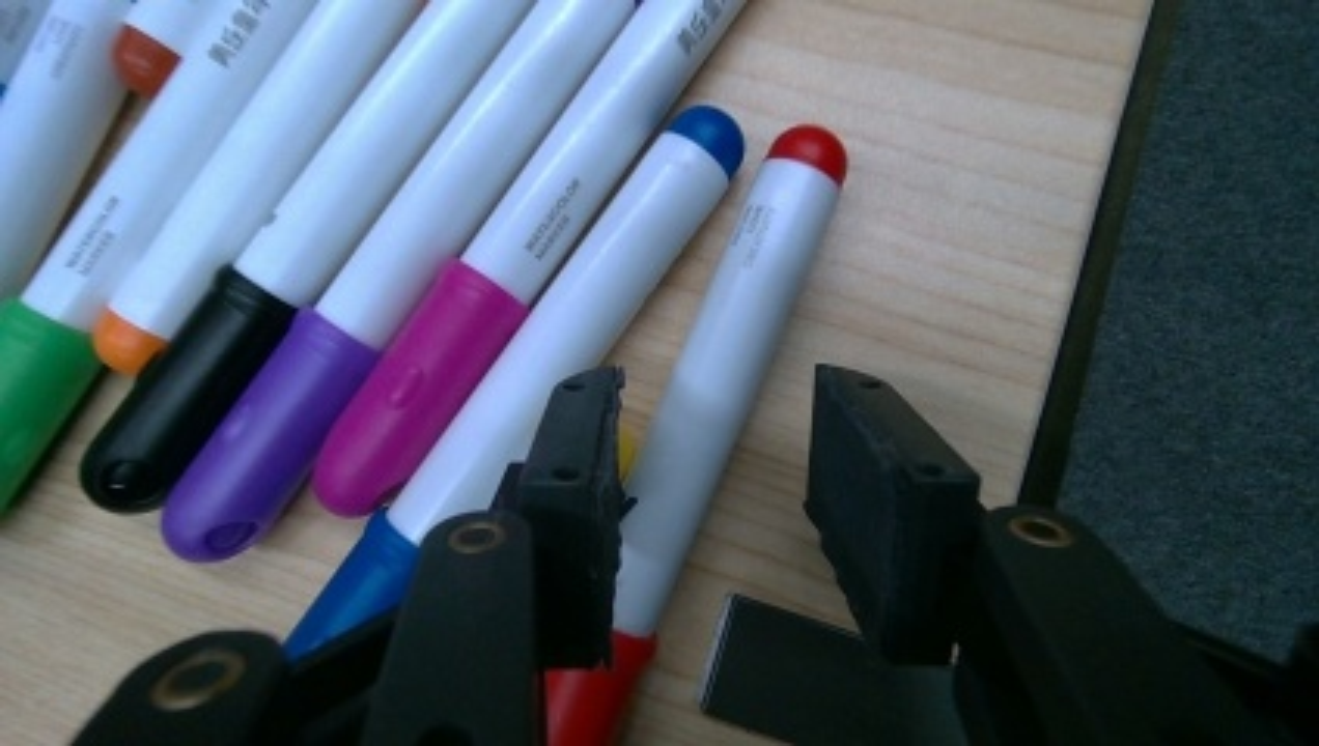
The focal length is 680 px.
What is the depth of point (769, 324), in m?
0.115
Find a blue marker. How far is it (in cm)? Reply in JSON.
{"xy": [592, 312], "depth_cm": 11.7}
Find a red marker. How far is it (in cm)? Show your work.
Position in the image: (732, 359)
Endpoints: (653, 422), (728, 453)
Span in the image = sqrt((728 - 653)**2 + (453 - 422)**2) = 81 px
True span ~ 1.4 cm
Depth = focal length * true span / span in the image = 680 * 1.4 / 81 = 11.8 cm
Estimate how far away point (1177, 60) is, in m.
0.770
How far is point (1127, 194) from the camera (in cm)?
12.3
